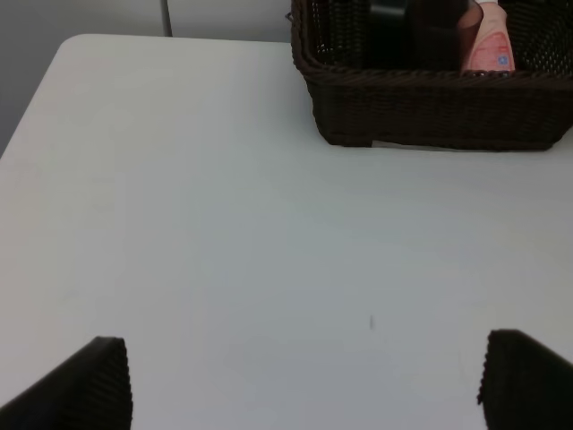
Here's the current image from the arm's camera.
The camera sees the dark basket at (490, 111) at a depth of 0.487 meters.
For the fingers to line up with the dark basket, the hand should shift 0.176 meters to the right.
